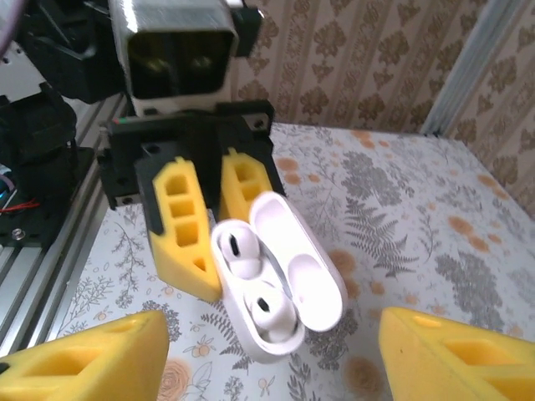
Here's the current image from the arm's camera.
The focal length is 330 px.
For the sentence 'the case at (314,280) is ___ than the small white glossy plastic earbud at (273,315)', which word would give a wrong statement, smaller or bigger? Answer: smaller
When sorting by increasing size, is it an error if the case at (314,280) comes later than the small white glossy plastic earbud at (273,315)? Answer: no
